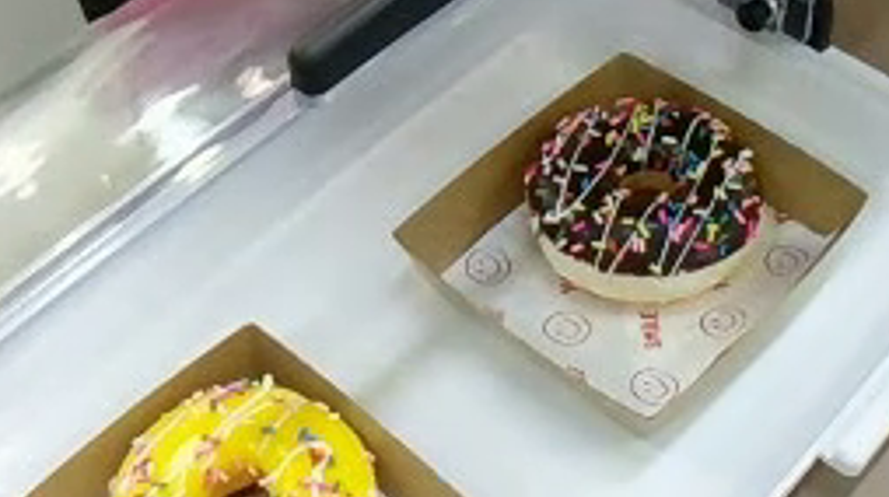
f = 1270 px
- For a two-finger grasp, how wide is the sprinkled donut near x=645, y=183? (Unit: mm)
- ~91 mm
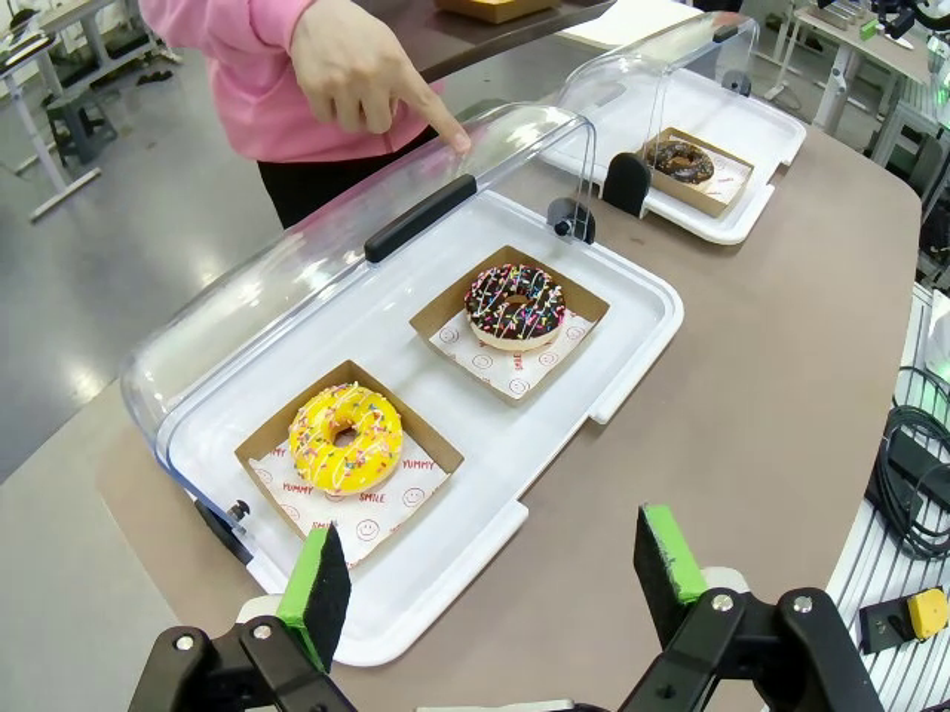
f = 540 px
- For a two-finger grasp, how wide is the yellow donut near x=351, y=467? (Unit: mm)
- ~91 mm
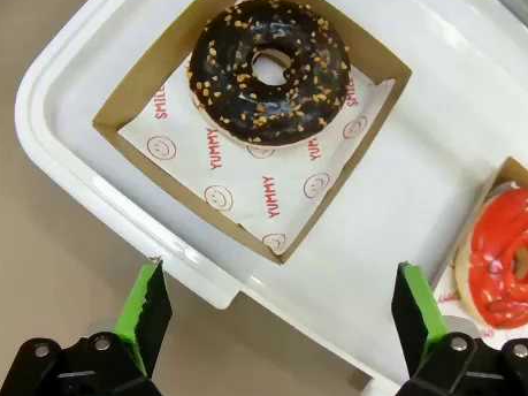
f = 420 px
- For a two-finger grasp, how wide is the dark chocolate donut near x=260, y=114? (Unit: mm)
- ~88 mm
